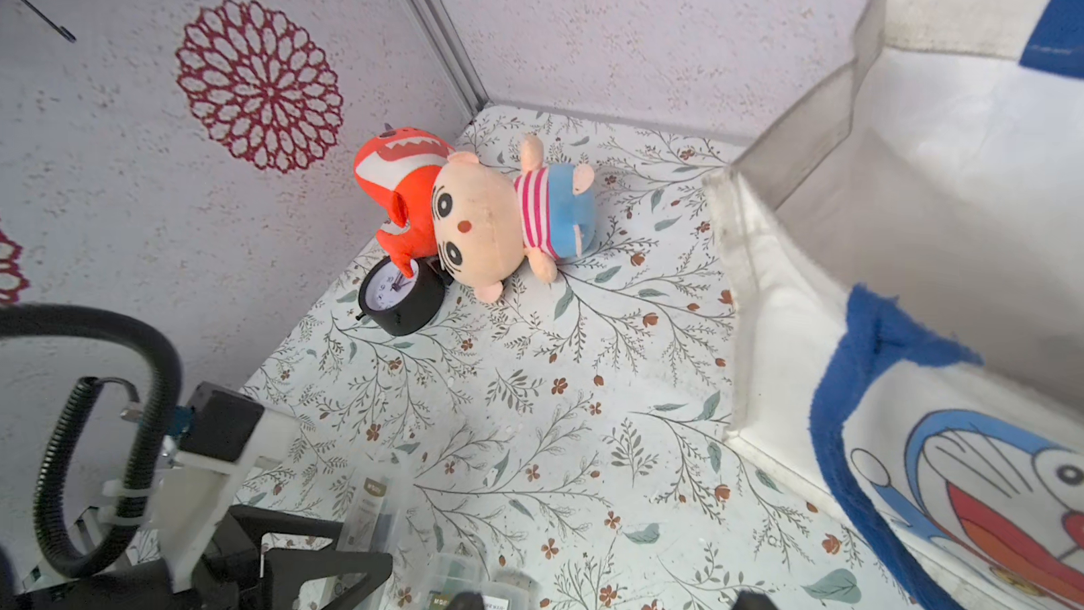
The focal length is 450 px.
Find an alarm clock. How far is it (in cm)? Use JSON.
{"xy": [398, 301], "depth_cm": 49.7}
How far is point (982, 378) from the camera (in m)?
0.120
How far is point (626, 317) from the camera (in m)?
0.444
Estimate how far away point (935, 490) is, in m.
0.206
